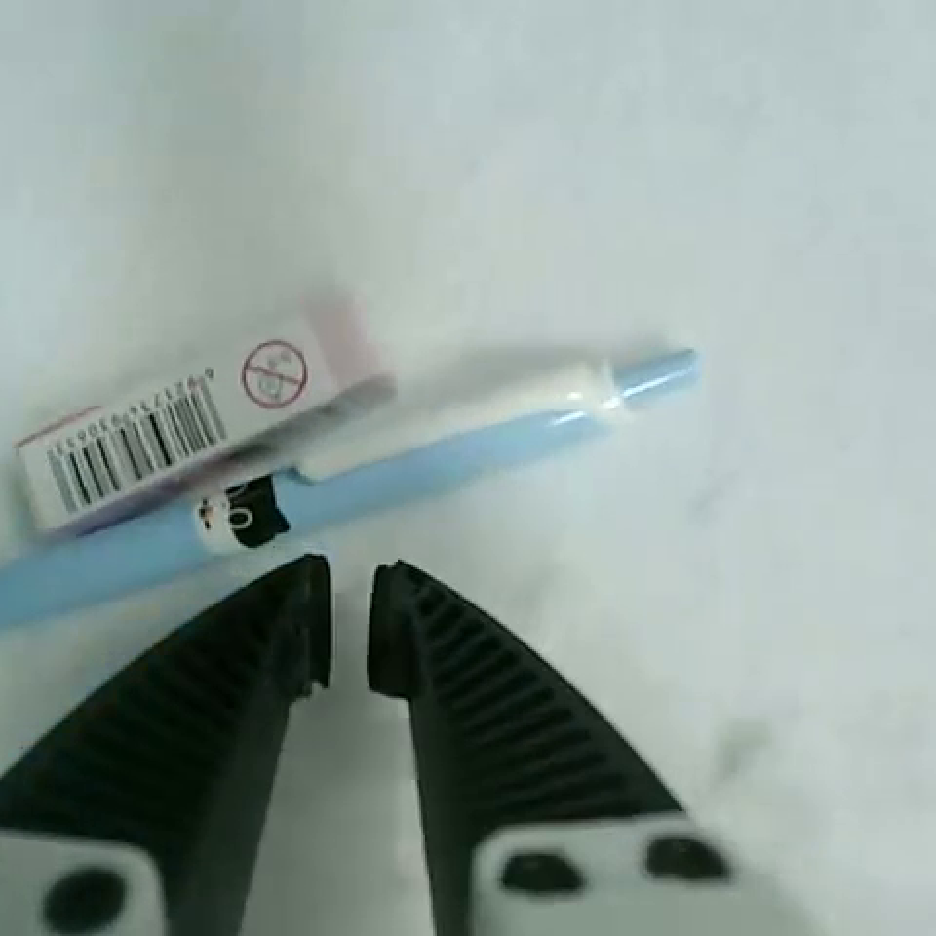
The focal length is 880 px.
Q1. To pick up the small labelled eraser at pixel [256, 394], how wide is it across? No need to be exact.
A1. The breadth of the small labelled eraser at pixel [256, 394] is about 2cm.

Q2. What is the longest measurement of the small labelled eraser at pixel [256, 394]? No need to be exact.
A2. From one end to the other, the small labelled eraser at pixel [256, 394] is roughly 7cm.

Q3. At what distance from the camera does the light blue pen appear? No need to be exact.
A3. The light blue pen appears at a camera distance of 14cm.

